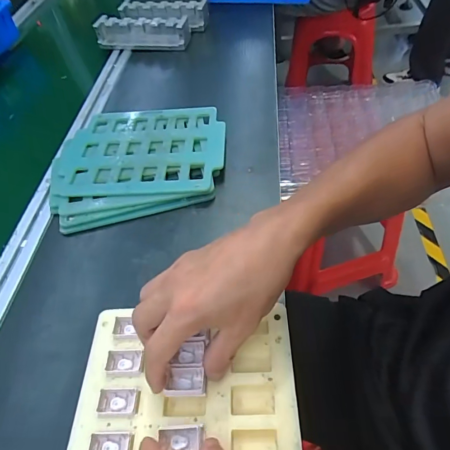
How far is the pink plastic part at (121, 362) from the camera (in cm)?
31.8
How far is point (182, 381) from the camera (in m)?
0.28
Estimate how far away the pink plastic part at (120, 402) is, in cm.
29.8
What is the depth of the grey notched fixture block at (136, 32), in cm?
74.7
